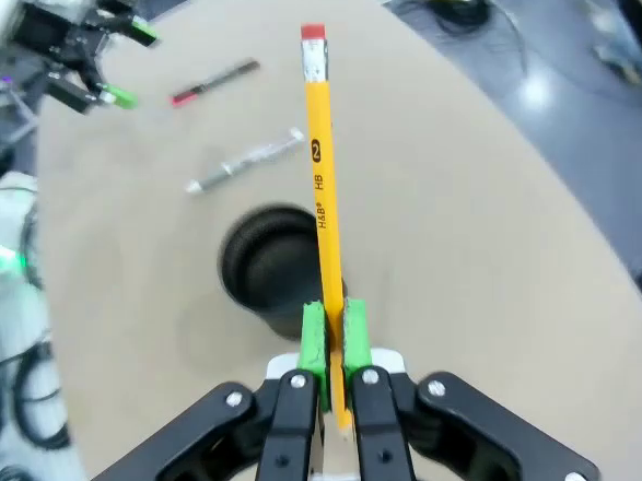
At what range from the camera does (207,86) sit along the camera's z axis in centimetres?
49.5

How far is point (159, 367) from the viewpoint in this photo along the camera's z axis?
0.355m

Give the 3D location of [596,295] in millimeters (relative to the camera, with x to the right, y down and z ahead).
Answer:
(267, 54, 317)

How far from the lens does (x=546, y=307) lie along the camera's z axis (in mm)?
323

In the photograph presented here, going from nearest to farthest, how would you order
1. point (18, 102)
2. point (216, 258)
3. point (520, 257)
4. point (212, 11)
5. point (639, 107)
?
point (520, 257), point (216, 258), point (212, 11), point (639, 107), point (18, 102)

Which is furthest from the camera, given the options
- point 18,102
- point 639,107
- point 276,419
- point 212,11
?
point 18,102

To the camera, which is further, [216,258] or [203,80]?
[203,80]

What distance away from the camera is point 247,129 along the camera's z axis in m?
0.457

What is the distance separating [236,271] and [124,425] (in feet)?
0.698

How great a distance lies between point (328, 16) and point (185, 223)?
14.61 inches

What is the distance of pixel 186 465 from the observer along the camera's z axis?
0.077 m

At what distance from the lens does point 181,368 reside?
35.2cm

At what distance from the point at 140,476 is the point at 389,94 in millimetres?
460

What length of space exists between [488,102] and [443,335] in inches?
11.15

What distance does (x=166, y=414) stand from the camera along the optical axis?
33.4 cm

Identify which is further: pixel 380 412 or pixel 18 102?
pixel 18 102

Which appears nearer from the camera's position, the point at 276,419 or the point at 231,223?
the point at 276,419

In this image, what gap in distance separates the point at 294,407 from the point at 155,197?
0.404 metres

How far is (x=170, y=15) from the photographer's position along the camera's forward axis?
0.607m

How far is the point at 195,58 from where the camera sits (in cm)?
53.5

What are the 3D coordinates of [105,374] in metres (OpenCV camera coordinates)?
(-0.228, 0.141, 0.359)

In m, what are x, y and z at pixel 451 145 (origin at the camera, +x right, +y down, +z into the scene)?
(0.142, -0.103, 0.408)

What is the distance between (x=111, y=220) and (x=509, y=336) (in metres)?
0.453
